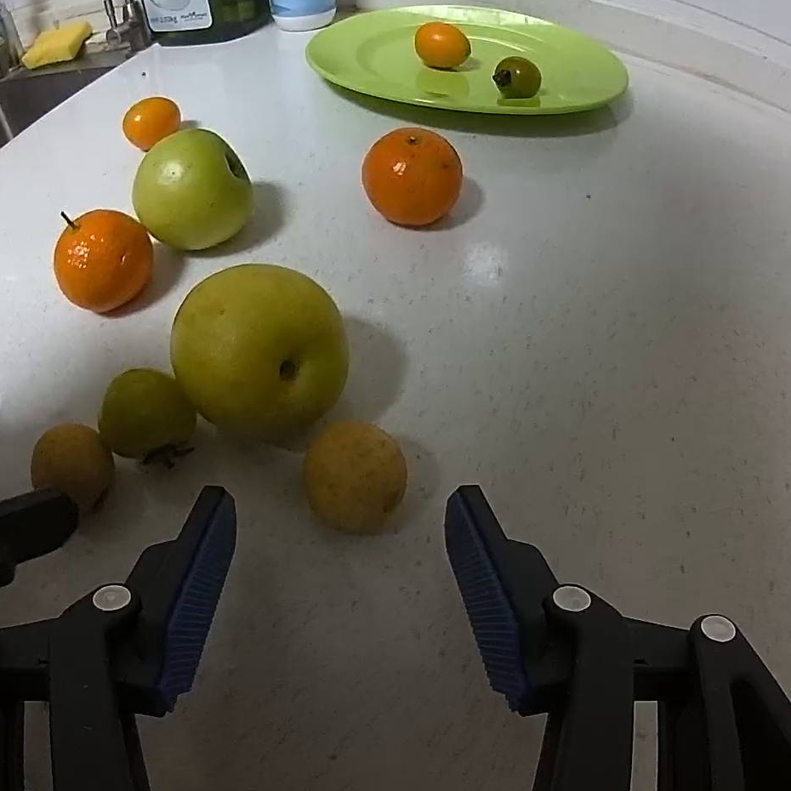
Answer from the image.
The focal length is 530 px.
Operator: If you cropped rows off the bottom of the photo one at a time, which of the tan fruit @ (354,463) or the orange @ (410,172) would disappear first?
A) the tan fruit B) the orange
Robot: A
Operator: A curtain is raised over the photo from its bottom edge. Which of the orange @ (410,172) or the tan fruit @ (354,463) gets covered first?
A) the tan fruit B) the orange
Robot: A
